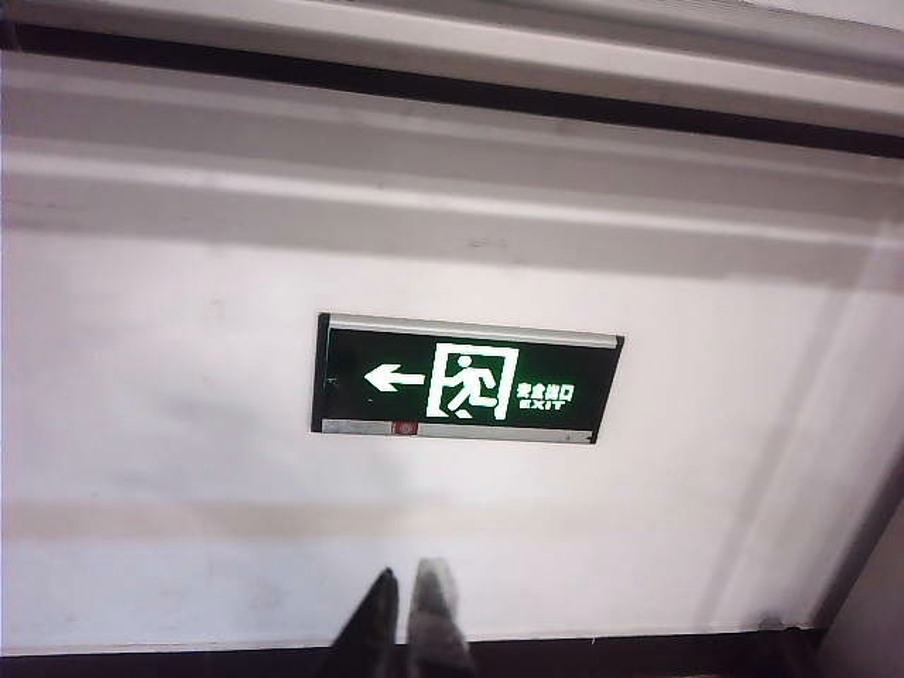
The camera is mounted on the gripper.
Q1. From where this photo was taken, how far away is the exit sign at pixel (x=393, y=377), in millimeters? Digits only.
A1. 794

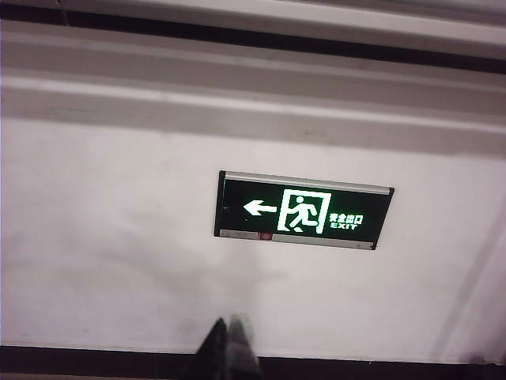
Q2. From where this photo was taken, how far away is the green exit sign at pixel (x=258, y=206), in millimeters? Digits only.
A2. 792

